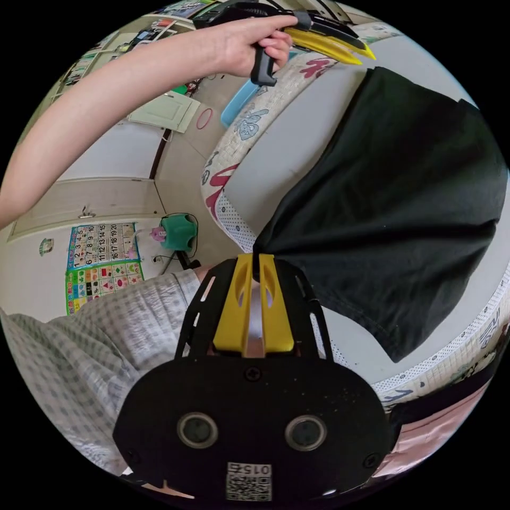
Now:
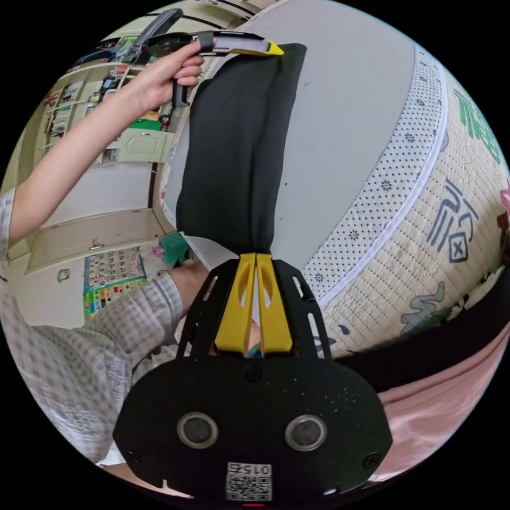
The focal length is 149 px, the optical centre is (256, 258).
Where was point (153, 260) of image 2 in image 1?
[149, 241]
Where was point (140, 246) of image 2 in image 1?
[136, 222]
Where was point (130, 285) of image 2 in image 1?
[121, 268]
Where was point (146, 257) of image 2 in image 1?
[142, 237]
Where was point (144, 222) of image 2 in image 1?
[143, 194]
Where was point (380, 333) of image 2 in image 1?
out of view
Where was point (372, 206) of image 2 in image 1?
out of view
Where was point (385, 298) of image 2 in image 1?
out of view
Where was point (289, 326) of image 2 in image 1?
on the gripper
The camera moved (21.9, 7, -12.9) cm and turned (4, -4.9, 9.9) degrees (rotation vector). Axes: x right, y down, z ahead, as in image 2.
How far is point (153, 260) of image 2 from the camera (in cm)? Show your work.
Same point in image 1: (149, 241)
Lens distortion: too large to triangulate
Depth ≈ 137.6 cm
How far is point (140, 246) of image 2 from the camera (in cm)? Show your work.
Same point in image 1: (136, 222)
Lens distortion: too large to triangulate
Depth ≈ 144.8 cm
